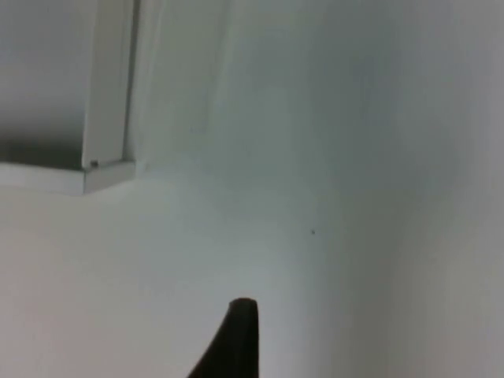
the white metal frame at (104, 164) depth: 26.9 centimeters.
